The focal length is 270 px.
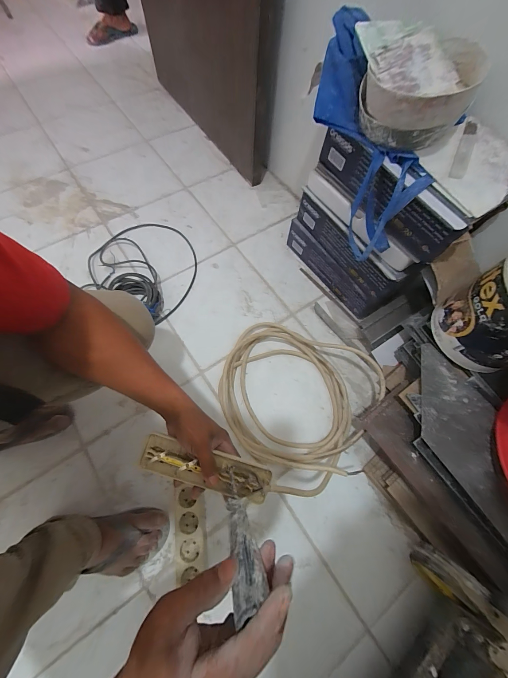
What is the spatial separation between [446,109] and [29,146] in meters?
1.367

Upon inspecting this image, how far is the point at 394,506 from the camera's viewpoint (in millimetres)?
578

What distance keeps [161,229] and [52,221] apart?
0.356m

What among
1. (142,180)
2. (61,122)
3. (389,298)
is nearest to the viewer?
(389,298)

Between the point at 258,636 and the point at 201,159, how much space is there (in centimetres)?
124.0

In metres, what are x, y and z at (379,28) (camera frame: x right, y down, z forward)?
(0.208, -0.513, 0.439)

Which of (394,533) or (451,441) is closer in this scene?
(451,441)

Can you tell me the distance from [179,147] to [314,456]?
1.181 metres

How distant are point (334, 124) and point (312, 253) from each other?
314mm

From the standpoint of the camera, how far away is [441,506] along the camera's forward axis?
0.498 meters

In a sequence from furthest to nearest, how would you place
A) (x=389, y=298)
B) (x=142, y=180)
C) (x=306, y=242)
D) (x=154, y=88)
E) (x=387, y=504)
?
(x=154, y=88) → (x=142, y=180) → (x=306, y=242) → (x=389, y=298) → (x=387, y=504)

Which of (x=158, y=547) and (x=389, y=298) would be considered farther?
(x=389, y=298)

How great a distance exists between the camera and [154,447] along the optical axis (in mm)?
402

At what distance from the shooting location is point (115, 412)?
2.065 feet

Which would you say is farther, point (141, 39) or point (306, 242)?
point (141, 39)

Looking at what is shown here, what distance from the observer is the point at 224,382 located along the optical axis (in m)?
0.647

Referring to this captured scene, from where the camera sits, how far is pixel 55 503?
55.3 centimetres

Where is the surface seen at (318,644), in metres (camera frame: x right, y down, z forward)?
(0.117, 0.557, 0.484)

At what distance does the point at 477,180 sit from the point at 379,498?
635 millimetres

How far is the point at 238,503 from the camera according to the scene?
0.313 m

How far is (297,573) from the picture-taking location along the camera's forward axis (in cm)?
52.8

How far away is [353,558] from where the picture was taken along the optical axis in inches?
21.64

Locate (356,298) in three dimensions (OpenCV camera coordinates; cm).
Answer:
(27.7, -11.0, 71.9)
